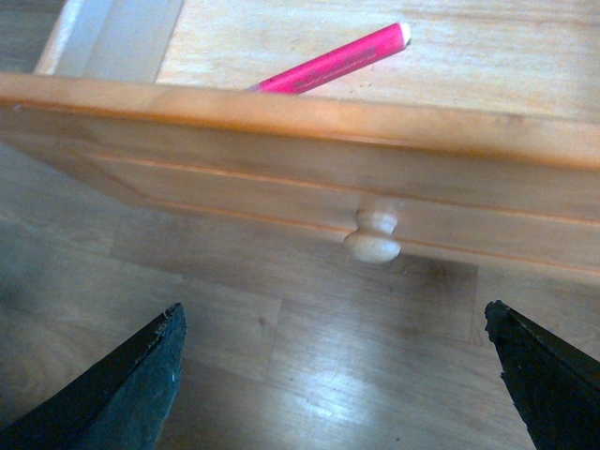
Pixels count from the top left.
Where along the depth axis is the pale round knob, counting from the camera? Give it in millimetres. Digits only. 161
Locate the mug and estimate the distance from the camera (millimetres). mug not visible
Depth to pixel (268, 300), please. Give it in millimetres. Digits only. 514
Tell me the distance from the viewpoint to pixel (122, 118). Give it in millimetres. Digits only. 127
